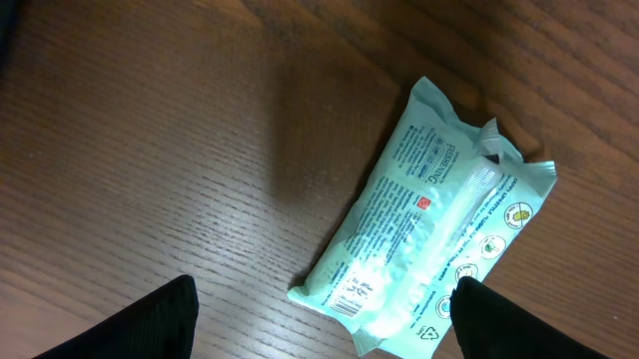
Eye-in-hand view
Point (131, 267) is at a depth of 17.6 centimetres.
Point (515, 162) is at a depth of 15.5 centimetres.
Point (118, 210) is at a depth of 17.0 centimetres.
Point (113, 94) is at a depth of 15.9 centimetres.
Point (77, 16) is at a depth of 15.2 centimetres.
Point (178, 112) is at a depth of 16.2 centimetres.
